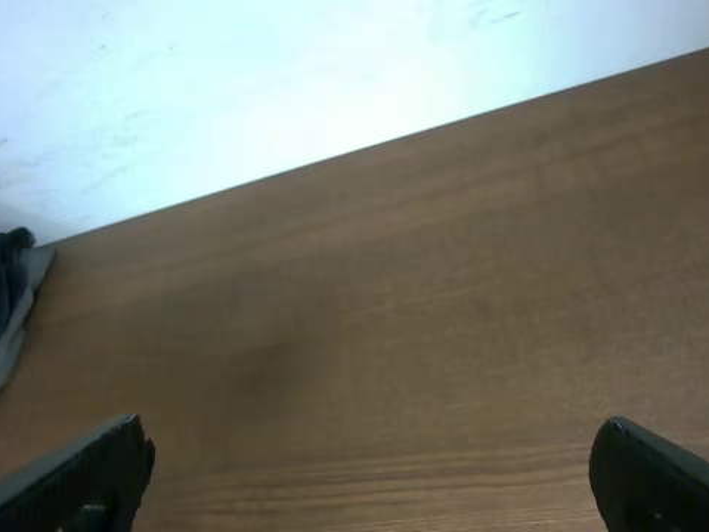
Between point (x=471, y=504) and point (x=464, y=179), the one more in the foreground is point (x=471, y=504).
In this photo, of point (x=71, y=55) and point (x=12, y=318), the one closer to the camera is point (x=71, y=55).
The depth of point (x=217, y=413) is 49 cm.
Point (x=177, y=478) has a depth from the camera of 47 cm.
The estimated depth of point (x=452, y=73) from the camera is 55 cm.
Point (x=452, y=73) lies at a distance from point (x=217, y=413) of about 45 cm.
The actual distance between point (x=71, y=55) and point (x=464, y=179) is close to 45 cm.
